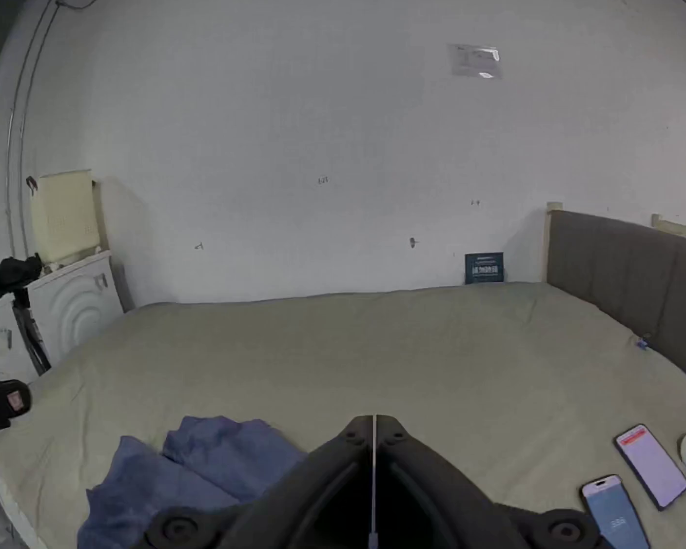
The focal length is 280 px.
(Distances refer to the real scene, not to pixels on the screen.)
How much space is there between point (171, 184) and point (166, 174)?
2.60 inches

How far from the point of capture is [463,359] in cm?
55.7

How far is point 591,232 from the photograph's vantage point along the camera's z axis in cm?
64.2

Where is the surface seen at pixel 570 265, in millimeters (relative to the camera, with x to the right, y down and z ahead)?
(805, -50, 763)

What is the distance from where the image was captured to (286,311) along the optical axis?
1.009 metres

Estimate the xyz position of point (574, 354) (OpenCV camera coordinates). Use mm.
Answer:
(512, 172, 452)

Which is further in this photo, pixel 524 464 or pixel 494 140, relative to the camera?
pixel 494 140

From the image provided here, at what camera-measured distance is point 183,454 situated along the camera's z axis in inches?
14.29

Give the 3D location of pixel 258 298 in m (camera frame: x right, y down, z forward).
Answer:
(-0.392, 0.104, 1.241)

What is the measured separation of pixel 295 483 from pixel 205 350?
0.809 metres

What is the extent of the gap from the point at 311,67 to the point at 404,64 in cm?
37.5

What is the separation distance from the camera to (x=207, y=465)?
0.344 metres

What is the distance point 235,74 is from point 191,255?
0.863 m

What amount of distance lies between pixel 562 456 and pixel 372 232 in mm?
978

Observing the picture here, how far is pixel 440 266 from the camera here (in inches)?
43.57

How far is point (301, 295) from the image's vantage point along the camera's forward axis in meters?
1.213

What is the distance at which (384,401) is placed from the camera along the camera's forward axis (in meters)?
0.473

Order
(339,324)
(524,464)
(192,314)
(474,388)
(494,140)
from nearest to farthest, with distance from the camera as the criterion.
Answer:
(524,464)
(474,388)
(339,324)
(494,140)
(192,314)

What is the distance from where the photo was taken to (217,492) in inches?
11.57

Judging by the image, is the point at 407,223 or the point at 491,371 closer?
the point at 491,371

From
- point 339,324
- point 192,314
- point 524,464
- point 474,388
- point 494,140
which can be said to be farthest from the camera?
point 192,314

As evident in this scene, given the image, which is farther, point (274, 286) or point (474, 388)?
point (274, 286)

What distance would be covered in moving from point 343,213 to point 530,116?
0.924 m
